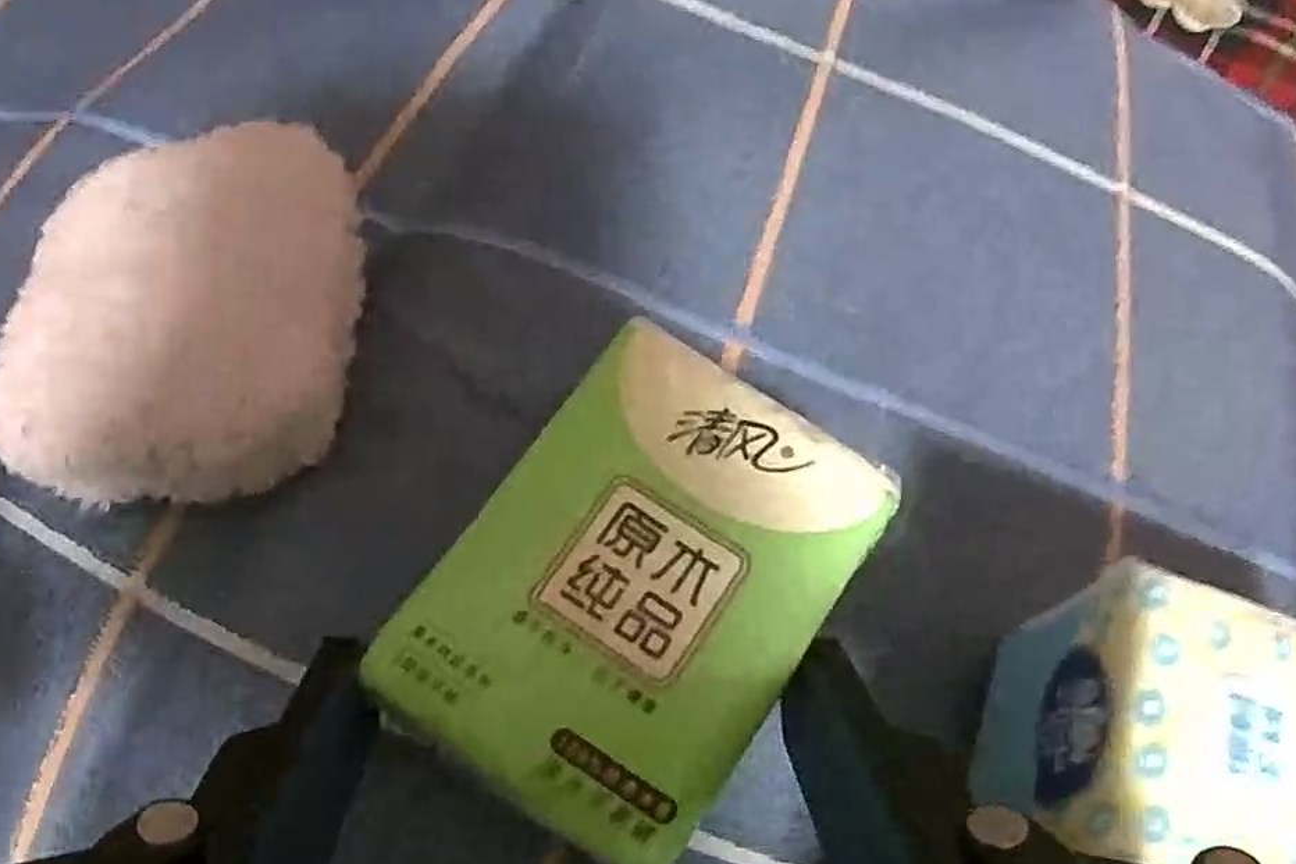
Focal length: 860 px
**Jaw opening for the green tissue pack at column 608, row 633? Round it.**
About 5 centimeters.

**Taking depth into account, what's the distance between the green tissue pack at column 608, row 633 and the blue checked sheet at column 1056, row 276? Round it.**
About 15 centimeters.

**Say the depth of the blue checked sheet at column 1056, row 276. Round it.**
About 18 centimeters.

